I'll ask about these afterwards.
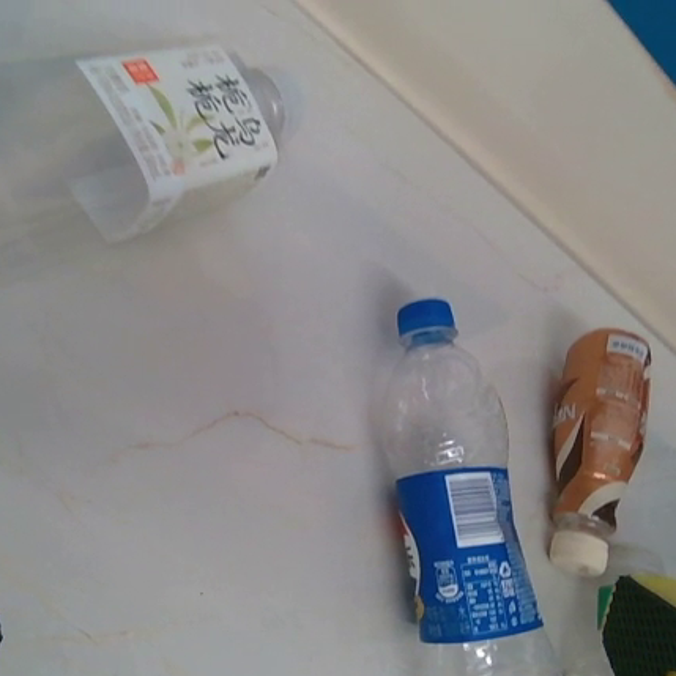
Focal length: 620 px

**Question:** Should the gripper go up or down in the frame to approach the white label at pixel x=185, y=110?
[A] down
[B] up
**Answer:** [B] up

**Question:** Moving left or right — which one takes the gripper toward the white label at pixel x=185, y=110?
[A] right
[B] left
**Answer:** [B] left

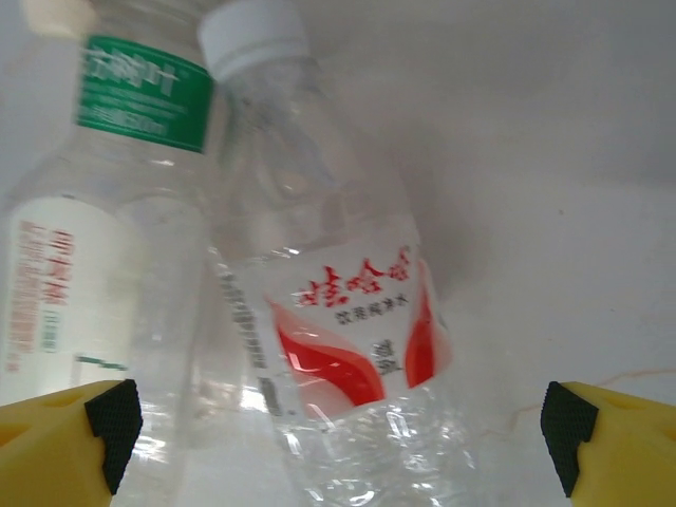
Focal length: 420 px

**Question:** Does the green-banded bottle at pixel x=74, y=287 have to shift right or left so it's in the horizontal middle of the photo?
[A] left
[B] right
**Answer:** [B] right

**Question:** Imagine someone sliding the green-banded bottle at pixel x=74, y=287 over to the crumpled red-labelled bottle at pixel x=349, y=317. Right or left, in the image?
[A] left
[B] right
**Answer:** [B] right

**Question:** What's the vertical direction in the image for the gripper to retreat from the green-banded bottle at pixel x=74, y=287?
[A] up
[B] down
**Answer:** [B] down

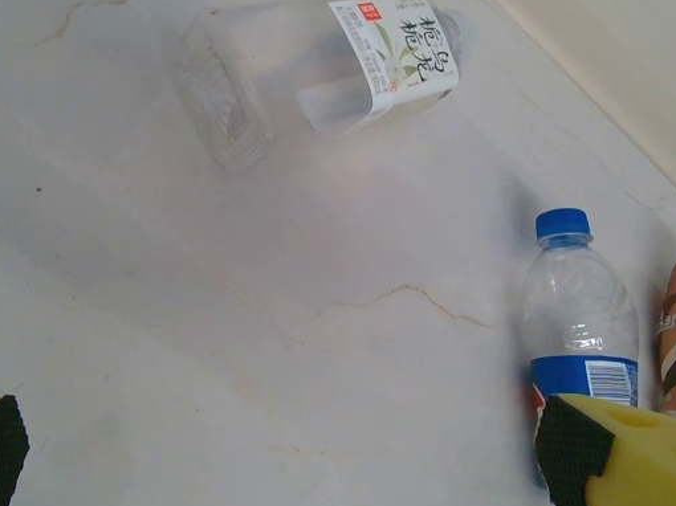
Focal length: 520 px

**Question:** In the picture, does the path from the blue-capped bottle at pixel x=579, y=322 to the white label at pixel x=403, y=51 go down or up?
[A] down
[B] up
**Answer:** [B] up

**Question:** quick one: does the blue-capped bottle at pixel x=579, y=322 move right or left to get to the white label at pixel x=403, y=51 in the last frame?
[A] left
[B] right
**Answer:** [A] left

